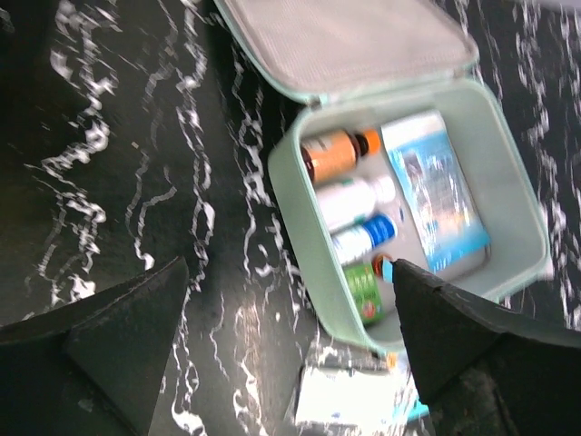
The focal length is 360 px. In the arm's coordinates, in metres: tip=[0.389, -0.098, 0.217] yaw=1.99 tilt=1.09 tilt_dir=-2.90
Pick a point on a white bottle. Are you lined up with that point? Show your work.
White bottle: at (348, 202)
Where the gripper would land if lowered vertically: (220, 280)
Gap right in the image ~ 0.112 m
Gap up in the image ~ 0.077 m
Image right, in the arm's axes = (cos(yaw), sin(yaw)) = (cos(1.99), sin(1.99)) = (-0.407, 0.913)
Image up, in the arm's axes = (-sin(yaw), cos(yaw)) = (-0.913, -0.407)
Move = gap right * image right + gap up * image up = 0.112 * (-0.407, 0.913) + 0.077 * (-0.913, -0.407) = (-0.116, 0.071) m
New position = tip + move = (0.389, -0.098) + (-0.116, 0.071) = (0.273, -0.027) m
Length of the move = sqrt((-0.116)**2 + 0.071**2) = 0.136 m
Lined up (within 0.02 m)? 0.136 >= 0.02, so no
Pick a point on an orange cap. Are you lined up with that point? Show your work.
Orange cap: at (374, 140)
Where the gripper would land if lowered vertically: (220, 280)
Gap right in the image ~ 0.148 m
Gap up in the image ~ 0.149 m
Image right, in the arm's axes = (cos(yaw), sin(yaw)) = (cos(1.99), sin(1.99)) = (-0.407, 0.913)
Image up, in the arm's axes = (-sin(yaw), cos(yaw)) = (-0.913, -0.407)
Move = gap right * image right + gap up * image up = 0.148 * (-0.407, 0.913) + 0.149 * (-0.913, -0.407) = (-0.196, 0.074) m
New position = tip + move = (0.389, -0.098) + (-0.196, 0.074) = (0.193, -0.024) m
Length of the move = sqrt((-0.196)**2 + 0.074**2) = 0.210 m
Lined up (within 0.02 m)? 0.210 >= 0.02, so no
